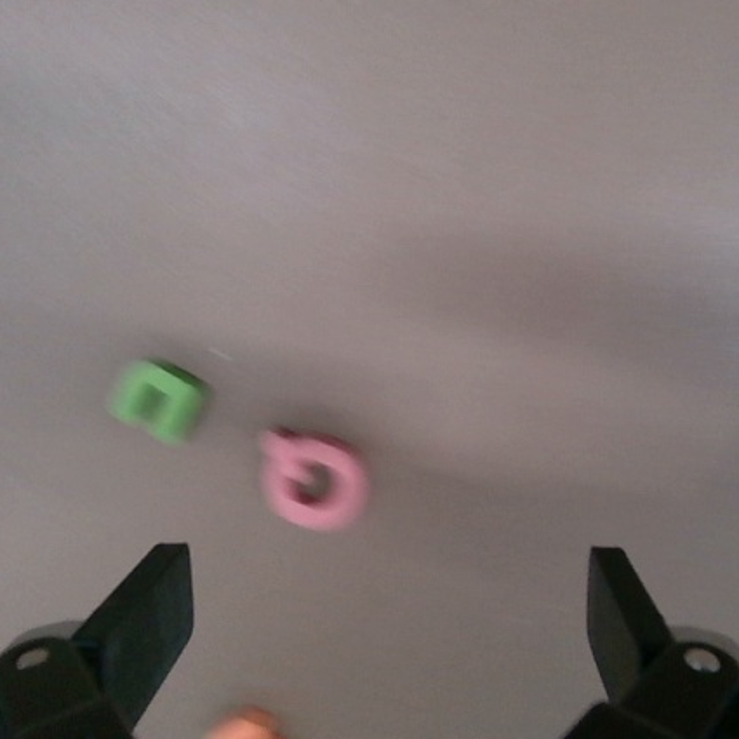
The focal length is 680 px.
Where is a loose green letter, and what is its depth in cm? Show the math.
Position in the image: (160, 400)
Edge pixels: (120, 379), (198, 418)
Apparent size = sqrt((198 - 120)^2 + (418 - 379)^2) = 87 px
Actual size: about 2.9 cm
Distance = focal length * actual size / apparent size = 680 * 2.9 / 87 = 22.7 cm
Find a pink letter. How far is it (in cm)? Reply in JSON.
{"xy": [317, 482], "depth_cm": 24.2}
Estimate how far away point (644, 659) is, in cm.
11.3
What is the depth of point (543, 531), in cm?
24.4
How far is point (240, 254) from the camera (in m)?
0.229
